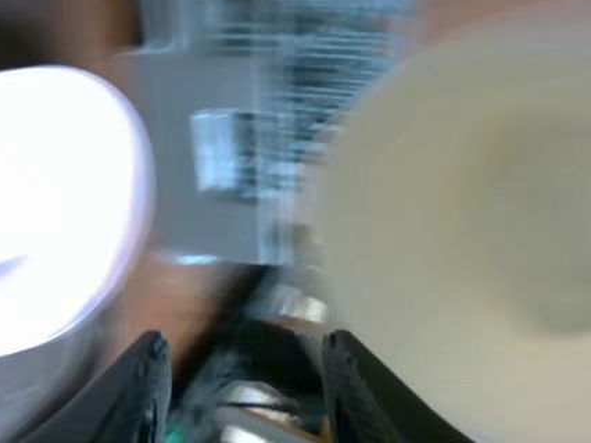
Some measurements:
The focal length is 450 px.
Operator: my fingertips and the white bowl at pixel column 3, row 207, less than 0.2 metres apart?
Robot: Yes.
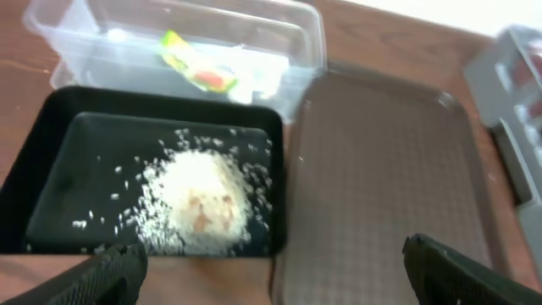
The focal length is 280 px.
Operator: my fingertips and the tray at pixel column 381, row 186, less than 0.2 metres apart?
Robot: No.
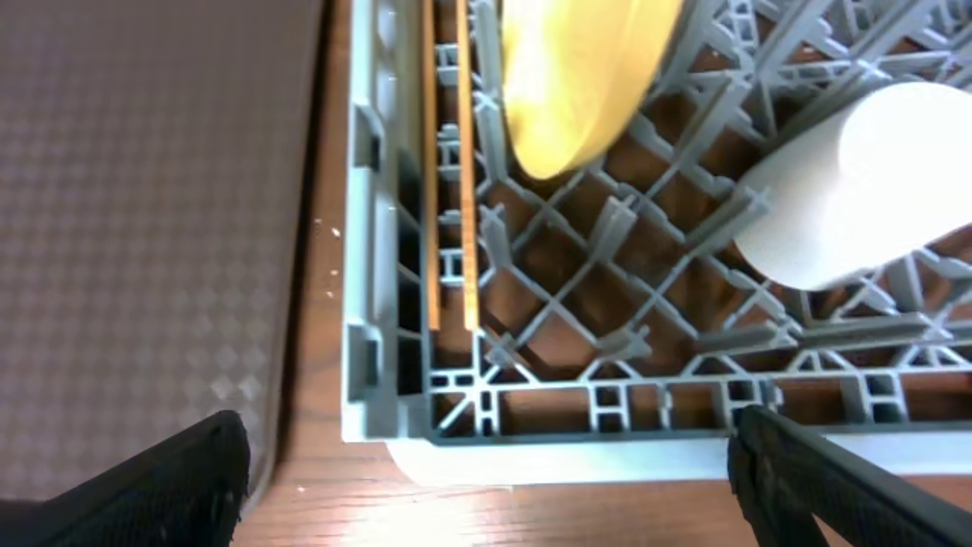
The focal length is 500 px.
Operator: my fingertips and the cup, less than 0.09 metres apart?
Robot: No.
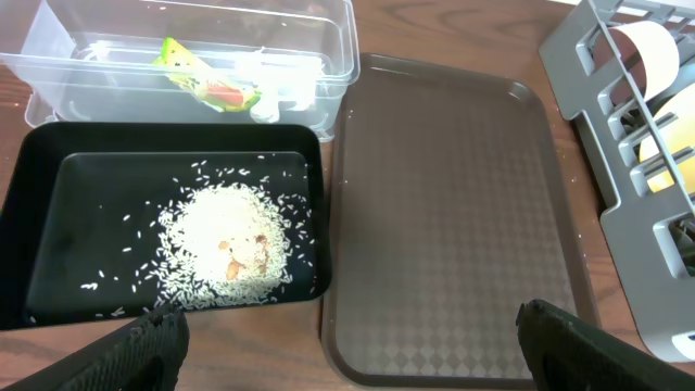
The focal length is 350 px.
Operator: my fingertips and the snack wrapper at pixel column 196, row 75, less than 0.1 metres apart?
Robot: No.
